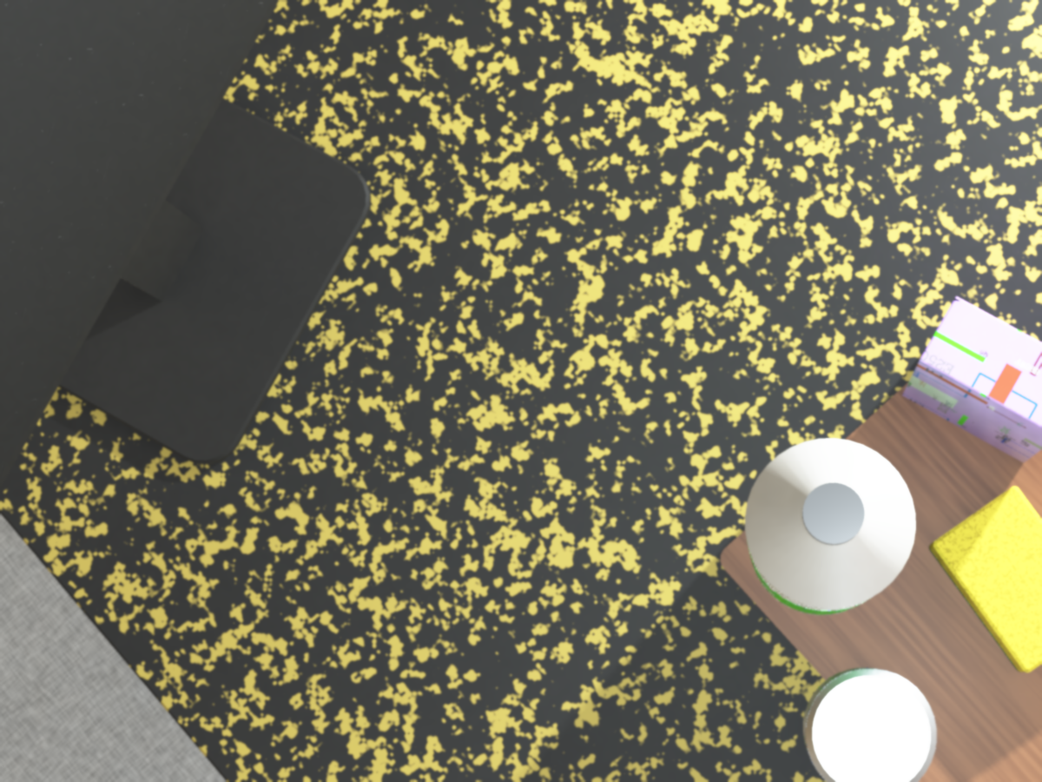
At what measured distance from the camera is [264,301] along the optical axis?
1.39 m

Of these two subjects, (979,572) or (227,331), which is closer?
(979,572)

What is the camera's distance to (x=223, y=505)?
1.39 m

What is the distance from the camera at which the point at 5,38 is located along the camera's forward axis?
3.264 ft

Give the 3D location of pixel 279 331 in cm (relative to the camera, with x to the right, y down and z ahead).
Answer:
(-15.7, -3.9, 138.7)

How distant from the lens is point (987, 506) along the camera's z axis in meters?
1.29

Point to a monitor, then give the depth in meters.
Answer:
(109, 218), 1.219 meters

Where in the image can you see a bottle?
[828,526]

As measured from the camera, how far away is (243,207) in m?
1.40

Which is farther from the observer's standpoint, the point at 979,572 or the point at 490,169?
the point at 490,169

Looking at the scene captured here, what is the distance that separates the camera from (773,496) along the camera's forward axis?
42.94 inches

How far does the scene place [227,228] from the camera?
1399 millimetres

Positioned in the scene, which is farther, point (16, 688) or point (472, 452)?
point (16, 688)

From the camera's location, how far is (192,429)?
1.39m

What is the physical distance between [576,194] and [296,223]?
0.604 feet

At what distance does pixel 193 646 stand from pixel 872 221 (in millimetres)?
515

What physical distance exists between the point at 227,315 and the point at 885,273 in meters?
0.43

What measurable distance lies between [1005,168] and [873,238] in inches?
3.72

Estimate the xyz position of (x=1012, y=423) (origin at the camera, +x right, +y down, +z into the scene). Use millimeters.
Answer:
(280, 19, 1211)
